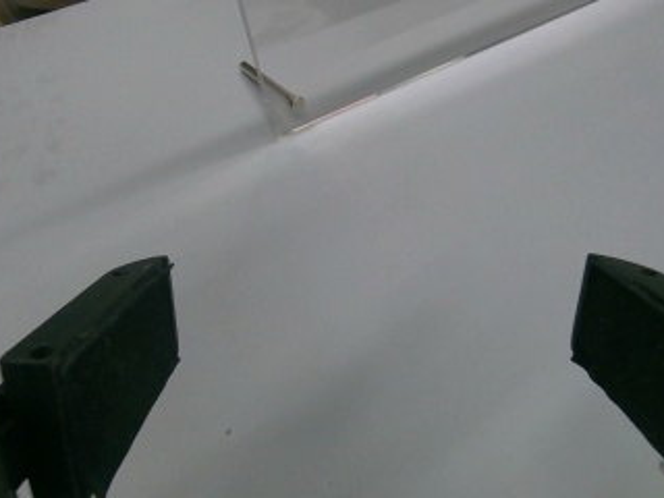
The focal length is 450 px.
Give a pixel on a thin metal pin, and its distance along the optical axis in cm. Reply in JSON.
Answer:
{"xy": [277, 88], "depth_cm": 25.2}

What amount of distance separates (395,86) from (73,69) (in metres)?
0.203

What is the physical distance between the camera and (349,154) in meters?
0.223

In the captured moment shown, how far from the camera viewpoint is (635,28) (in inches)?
10.88

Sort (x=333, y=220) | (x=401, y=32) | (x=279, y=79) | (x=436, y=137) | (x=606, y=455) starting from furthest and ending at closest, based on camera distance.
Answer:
1. (x=401, y=32)
2. (x=279, y=79)
3. (x=436, y=137)
4. (x=333, y=220)
5. (x=606, y=455)

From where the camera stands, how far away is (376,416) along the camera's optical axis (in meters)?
0.149

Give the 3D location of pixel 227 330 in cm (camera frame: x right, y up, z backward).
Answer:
(-4.0, -3.1, -16.9)

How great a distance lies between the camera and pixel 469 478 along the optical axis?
137 mm

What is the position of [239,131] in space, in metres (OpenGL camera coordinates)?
(-0.049, 0.062, -0.237)

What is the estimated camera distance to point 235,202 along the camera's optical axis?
0.208 metres

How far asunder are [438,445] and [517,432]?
0.026 m

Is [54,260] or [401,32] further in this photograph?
[401,32]

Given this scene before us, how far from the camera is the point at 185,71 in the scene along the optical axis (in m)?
0.274

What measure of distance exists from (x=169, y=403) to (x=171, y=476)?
23 mm

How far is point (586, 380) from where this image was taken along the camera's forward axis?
0.152 m

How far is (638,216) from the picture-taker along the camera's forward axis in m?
0.192

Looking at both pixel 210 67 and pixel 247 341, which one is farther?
pixel 210 67

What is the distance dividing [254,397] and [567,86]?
0.229 m
